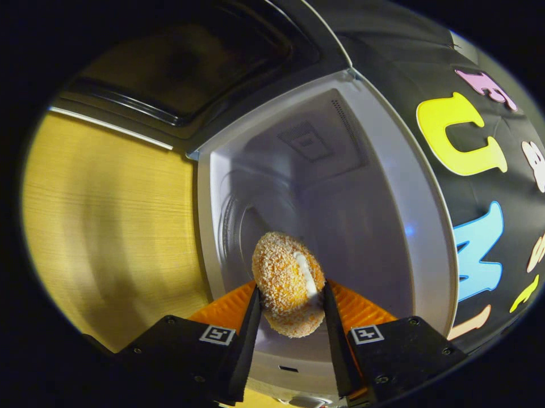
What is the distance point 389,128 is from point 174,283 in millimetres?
254

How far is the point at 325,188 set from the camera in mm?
358

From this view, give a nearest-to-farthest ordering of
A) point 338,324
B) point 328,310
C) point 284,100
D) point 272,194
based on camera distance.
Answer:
point 338,324 → point 328,310 → point 284,100 → point 272,194

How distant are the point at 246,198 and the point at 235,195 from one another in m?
0.02

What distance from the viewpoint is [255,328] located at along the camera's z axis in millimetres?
82

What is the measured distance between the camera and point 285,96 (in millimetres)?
154

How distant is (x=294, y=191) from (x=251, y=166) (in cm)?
12.3

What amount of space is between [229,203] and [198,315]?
0.15 m

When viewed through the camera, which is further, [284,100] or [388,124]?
[284,100]

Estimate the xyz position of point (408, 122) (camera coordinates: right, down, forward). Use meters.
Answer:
(0.374, -0.269, 0.357)

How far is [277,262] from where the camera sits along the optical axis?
11.9 centimetres

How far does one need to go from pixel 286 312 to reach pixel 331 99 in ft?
0.72

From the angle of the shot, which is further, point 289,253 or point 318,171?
point 318,171

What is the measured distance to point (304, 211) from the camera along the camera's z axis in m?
0.36

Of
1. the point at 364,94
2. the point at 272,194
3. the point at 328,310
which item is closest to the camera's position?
the point at 328,310

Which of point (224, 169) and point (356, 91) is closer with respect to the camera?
point (356, 91)

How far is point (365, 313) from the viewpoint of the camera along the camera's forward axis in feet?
0.24

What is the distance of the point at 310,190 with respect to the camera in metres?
0.37

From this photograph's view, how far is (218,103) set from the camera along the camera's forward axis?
0.15m

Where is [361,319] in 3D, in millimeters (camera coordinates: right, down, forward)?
(46, 70, 69)

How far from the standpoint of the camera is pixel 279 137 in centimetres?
22.0

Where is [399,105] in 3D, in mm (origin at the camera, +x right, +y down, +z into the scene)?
(382, -356, 379)

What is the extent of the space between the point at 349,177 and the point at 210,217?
10.76 inches
